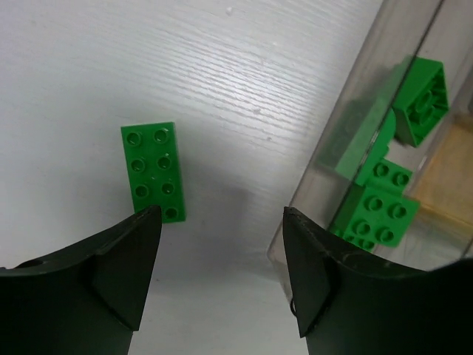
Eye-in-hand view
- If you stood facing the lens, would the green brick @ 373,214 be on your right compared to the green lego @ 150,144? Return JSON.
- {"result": "no"}
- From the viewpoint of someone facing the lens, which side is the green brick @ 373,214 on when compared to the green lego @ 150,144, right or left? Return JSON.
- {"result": "left"}
